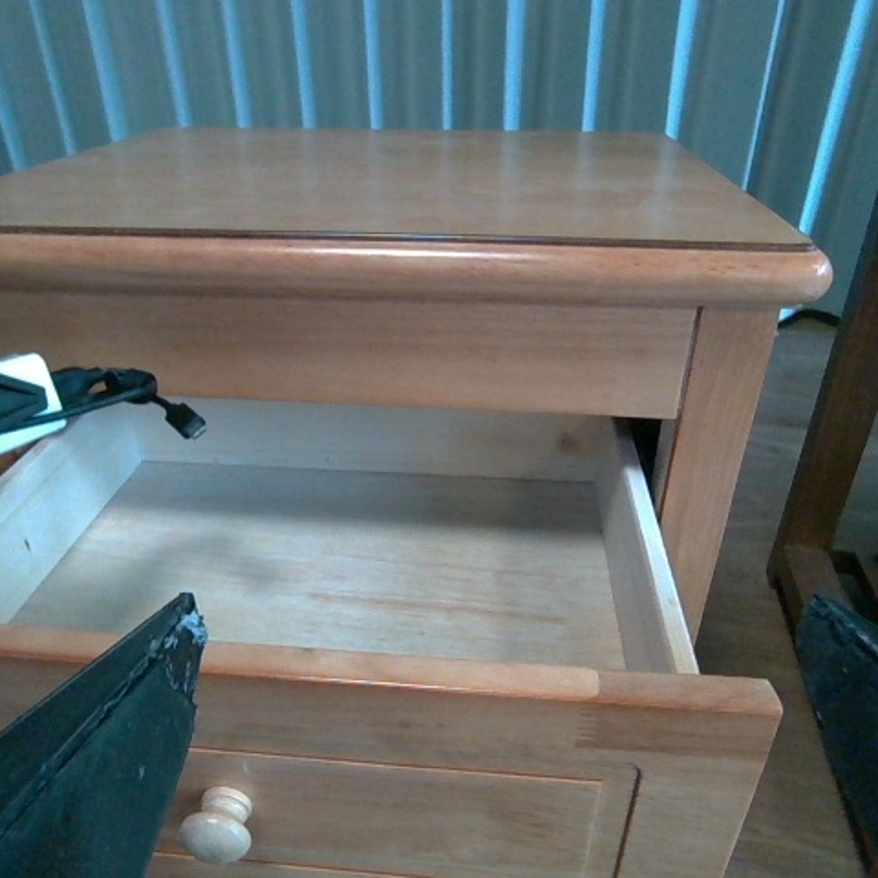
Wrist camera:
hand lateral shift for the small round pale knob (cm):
left: 8.1
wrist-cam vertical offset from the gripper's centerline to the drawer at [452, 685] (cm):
down: 11.0
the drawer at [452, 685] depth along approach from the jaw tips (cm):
8.6
